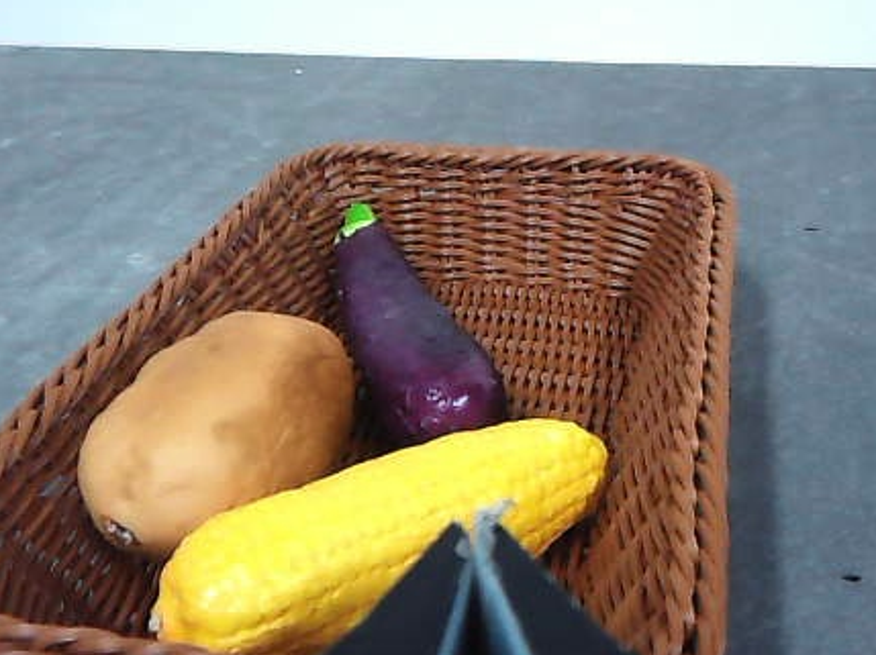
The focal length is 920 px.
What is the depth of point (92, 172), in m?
0.56
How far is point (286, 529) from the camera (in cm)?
22.4
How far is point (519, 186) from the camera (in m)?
0.40
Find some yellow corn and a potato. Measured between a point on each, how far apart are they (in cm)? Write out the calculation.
Yellow corn: at (370, 531), depth ≈ 22.9 cm
Potato: at (219, 425), depth ≈ 24.4 cm
Gap across the image ≈ 4.9 cm
Depth gap = 24.4 - 22.9 = 1.5 cm
Total distance = √(gap across the image² + depth gap²) = √(4.9² + 1.5²) = 5.1 cm
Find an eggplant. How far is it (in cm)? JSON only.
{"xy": [411, 347], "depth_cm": 29.3}
